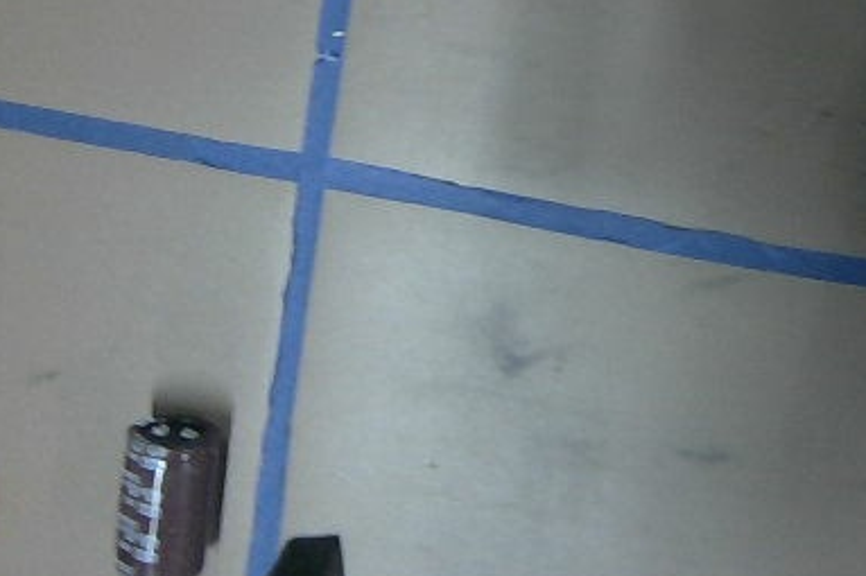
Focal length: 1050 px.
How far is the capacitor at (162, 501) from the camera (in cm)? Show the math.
True size: about 3.3 cm
Edge pixels: (121, 498), (220, 507)
Apparent size = sqrt((220 - 121)^2 + (507 - 498)^2) = 99 px
Distance = focal length * true size / apparent size = 1050 * 3.3 / 99 = 35.0 cm
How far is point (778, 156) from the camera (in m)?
0.360
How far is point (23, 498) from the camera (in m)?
0.382
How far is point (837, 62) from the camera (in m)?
0.356
